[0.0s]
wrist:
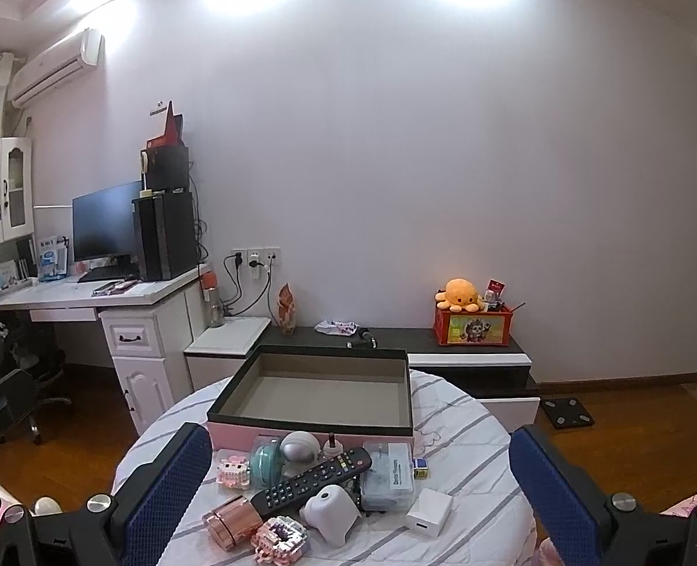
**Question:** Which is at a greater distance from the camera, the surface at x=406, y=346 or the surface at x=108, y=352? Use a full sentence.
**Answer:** Out of the surface at x=406, y=346 and the surface at x=108, y=352, the one further from the camera is the surface at x=108, y=352.

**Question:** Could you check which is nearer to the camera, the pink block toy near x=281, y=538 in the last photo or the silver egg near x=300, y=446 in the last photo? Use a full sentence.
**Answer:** Comparing how far the pink block toy near x=281, y=538 in the last photo and the silver egg near x=300, y=446 in the last photo are from the camera, the nearer is the pink block toy.

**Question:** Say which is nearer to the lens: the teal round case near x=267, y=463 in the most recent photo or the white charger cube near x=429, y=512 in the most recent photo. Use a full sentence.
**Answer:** Of the white charger cube near x=429, y=512 in the most recent photo and the teal round case near x=267, y=463 in the most recent photo, the one nearer the lens is the white charger cube.

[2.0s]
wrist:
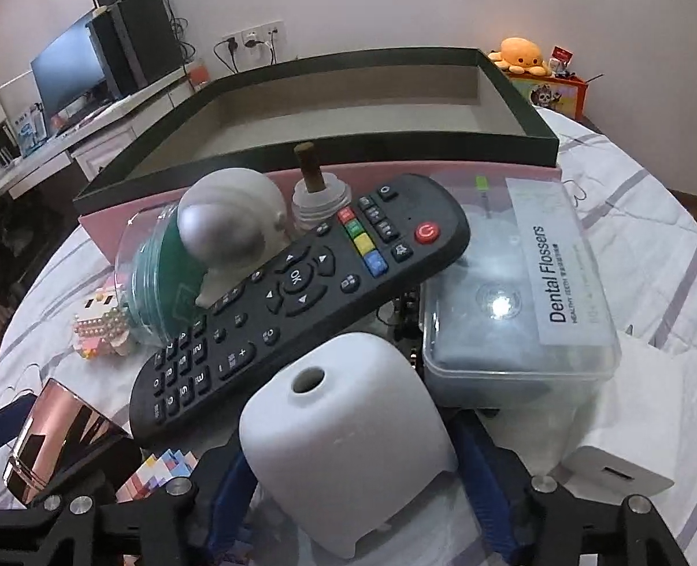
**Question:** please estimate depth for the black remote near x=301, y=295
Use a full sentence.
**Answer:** Measured from the camera, the black remote near x=301, y=295 is 4.2in away.

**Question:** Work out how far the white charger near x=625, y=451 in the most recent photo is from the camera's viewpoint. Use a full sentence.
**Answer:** In camera coordinates, the white charger near x=625, y=451 in the most recent photo has a depth of 2.8in.

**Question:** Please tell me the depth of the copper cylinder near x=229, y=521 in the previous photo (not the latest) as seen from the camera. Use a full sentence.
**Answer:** The copper cylinder near x=229, y=521 in the previous photo (not the latest) appears at a camera distance of 11.3in.

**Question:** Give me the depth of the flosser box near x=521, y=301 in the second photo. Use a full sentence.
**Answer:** The flosser box near x=521, y=301 in the second photo has a depth from the camera of 3.6in.

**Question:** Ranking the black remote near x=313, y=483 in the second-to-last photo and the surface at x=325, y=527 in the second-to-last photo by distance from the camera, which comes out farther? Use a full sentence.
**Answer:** Of the black remote near x=313, y=483 in the second-to-last photo and the surface at x=325, y=527 in the second-to-last photo, the one with the larger depth is the black remote near x=313, y=483 in the second-to-last photo.

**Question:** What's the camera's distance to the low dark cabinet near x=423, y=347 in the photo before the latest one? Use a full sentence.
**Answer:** From the lens, the low dark cabinet near x=423, y=347 in the photo before the latest one is about 59.0in away.

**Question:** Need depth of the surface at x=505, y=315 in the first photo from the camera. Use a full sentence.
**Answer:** The z-distance from the camera to the surface at x=505, y=315 in the first photo is 57.2in.

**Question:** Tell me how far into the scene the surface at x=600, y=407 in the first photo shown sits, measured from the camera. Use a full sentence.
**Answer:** The z-distance from the camera to the surface at x=600, y=407 in the first photo shown is 61.3in.

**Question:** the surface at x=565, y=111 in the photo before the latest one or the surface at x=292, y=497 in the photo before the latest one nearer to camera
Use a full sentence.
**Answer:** Between the surface at x=565, y=111 in the photo before the latest one and the surface at x=292, y=497 in the photo before the latest one, the lens is nearest to the surface at x=292, y=497 in the photo before the latest one.

